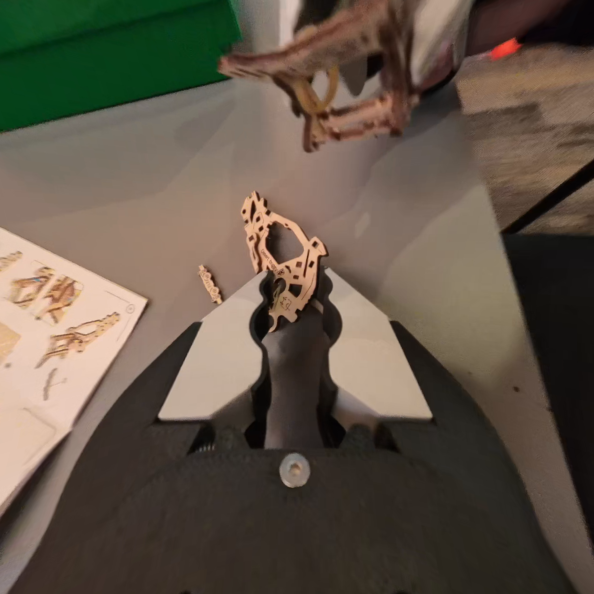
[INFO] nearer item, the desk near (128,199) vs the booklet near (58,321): the booklet
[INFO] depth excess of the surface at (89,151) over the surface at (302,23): 0.135 metres
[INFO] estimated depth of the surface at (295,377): 0.147 metres
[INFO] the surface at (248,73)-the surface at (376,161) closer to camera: the surface at (248,73)
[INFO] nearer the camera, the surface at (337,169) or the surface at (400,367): the surface at (400,367)
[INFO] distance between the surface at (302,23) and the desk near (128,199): 0.179 metres
